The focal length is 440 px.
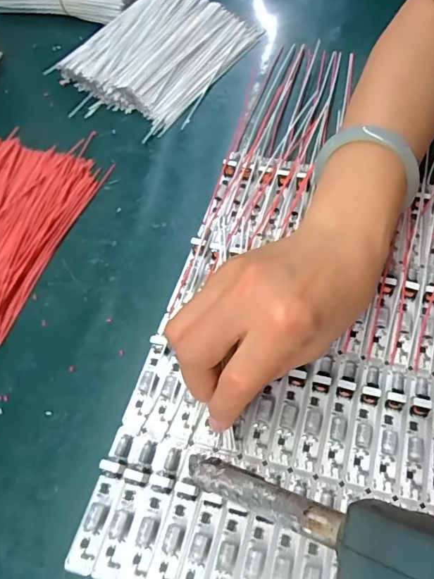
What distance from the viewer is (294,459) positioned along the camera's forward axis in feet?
0.83

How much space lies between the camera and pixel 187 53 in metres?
0.41

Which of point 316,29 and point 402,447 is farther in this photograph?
point 316,29

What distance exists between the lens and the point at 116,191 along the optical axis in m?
0.36

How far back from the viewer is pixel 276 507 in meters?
0.18

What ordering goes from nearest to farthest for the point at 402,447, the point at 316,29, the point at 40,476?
1. the point at 402,447
2. the point at 40,476
3. the point at 316,29

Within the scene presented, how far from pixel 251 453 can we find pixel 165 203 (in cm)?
20.1

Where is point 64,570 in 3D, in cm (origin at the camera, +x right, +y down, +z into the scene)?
(-7.4, 14.5, 25.0)

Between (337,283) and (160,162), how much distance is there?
0.702 feet

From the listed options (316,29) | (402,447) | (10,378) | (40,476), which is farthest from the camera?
(316,29)

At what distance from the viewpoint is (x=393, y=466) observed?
0.24 meters

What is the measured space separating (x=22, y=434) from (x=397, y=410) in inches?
8.88

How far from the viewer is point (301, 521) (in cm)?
16.6

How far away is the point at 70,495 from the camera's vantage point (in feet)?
0.88

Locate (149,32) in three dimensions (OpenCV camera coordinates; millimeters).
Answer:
(-57, -241, 415)

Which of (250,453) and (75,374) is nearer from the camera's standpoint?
(250,453)

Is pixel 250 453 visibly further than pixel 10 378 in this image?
No

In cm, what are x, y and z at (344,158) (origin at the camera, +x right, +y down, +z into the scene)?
(8.4, -8.5, 26.7)

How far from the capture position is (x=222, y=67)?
41.3 cm

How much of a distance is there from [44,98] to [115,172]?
0.11 metres

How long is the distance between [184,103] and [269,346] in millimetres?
278

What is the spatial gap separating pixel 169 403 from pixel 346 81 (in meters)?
0.32

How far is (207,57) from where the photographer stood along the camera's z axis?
41.4 centimetres
